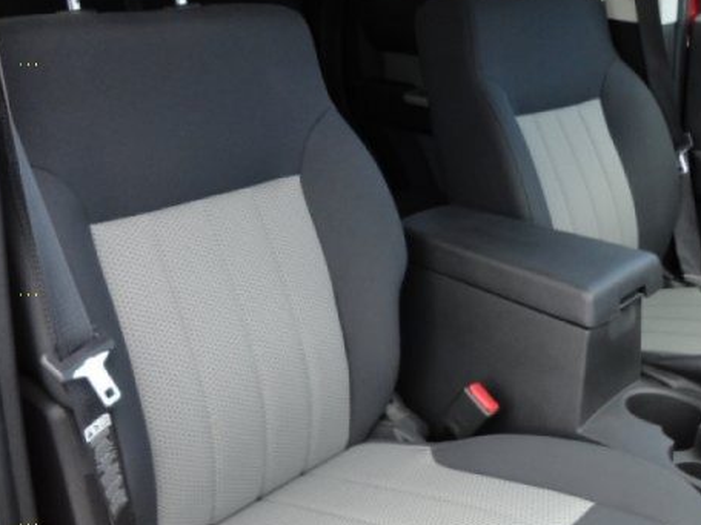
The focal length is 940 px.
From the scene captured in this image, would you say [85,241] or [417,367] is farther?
[417,367]

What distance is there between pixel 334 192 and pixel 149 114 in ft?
1.16

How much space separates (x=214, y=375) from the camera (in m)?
1.42

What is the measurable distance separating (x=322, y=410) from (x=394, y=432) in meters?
0.23

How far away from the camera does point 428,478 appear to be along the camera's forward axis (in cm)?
150

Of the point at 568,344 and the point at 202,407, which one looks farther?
the point at 568,344

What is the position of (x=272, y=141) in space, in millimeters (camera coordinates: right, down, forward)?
(-130, -203, 1564)

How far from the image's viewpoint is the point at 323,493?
1.52m

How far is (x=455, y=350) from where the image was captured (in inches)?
71.8

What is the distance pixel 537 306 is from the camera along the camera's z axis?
66.1 inches

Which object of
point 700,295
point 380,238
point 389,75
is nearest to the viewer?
point 380,238

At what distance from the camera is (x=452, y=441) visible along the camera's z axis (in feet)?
5.66

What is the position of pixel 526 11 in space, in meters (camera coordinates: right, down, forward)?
(0.42, -0.60, 2.23)

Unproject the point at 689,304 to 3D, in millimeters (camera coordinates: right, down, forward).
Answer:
(847, 104, 2377)

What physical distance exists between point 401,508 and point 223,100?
69 centimetres

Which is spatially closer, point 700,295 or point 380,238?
point 380,238

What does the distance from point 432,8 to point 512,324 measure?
0.82 metres

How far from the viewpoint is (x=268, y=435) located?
1.50 metres

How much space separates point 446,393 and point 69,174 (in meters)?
0.89

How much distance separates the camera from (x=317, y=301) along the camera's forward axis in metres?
1.57

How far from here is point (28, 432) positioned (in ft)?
4.07

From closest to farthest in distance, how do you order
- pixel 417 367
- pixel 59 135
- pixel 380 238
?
pixel 59 135, pixel 380 238, pixel 417 367

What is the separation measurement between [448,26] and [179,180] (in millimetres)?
919
